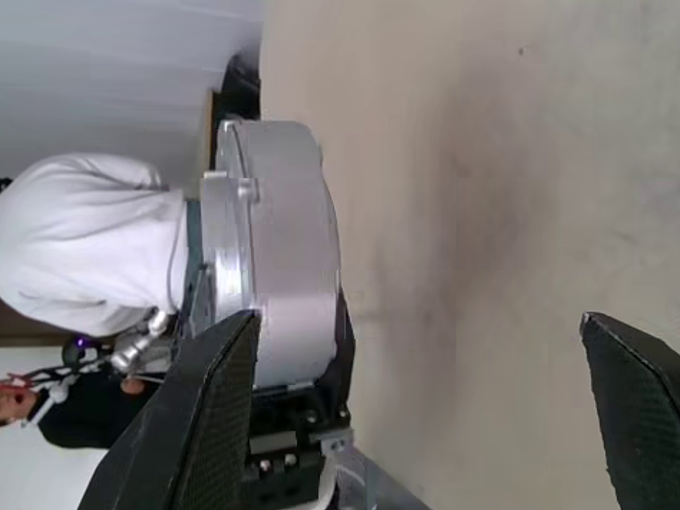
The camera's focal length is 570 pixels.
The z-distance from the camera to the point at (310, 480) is 0.214 meters.
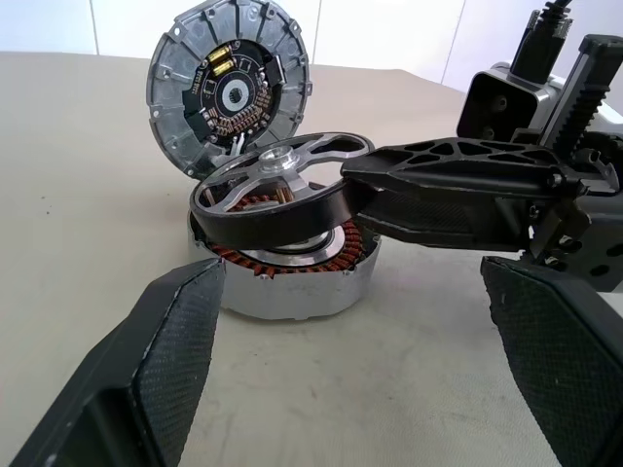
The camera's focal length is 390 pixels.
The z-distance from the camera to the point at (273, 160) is 0.168 meters.
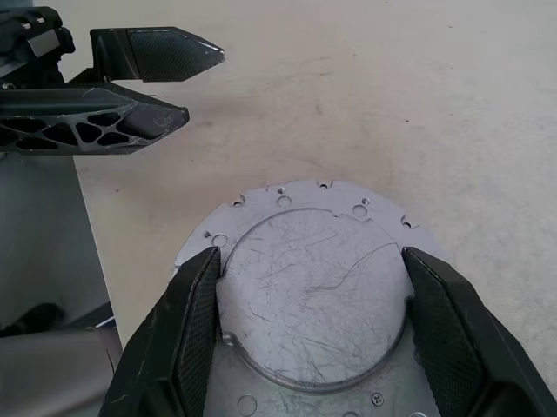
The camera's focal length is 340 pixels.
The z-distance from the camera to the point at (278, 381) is 0.083 meters.
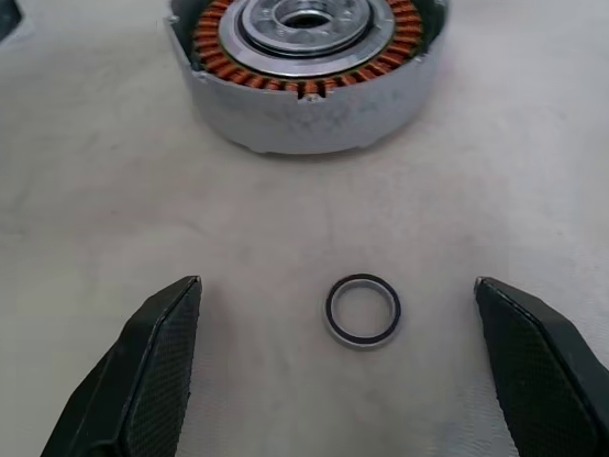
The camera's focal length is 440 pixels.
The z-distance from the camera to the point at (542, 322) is 0.078 meters.
